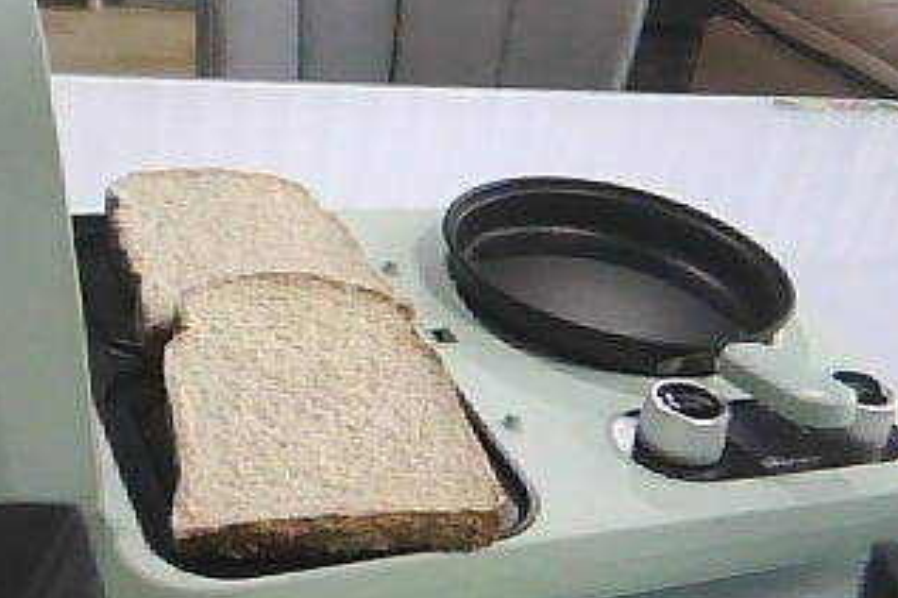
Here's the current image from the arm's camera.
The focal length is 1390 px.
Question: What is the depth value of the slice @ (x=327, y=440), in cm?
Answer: 46.8 centimetres

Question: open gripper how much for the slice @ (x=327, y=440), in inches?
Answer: 4.0 inches

